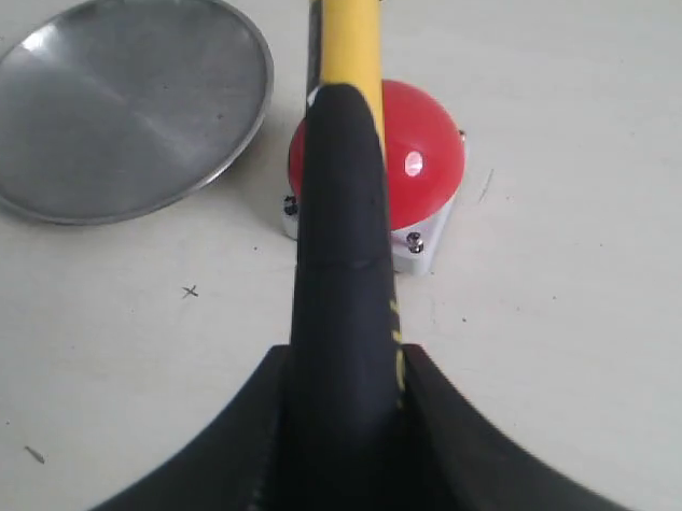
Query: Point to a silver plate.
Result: <126, 104>
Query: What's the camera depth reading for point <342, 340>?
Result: 9.1 cm
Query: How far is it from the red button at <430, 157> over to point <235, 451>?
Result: 20.6 cm
